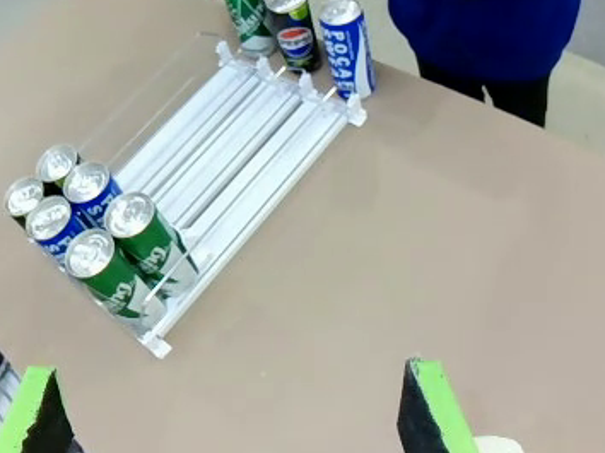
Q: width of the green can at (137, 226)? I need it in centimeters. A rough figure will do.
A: 5 cm
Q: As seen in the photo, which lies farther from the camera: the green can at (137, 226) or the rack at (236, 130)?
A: the rack
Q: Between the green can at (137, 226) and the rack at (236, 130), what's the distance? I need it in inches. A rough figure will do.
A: 10 in
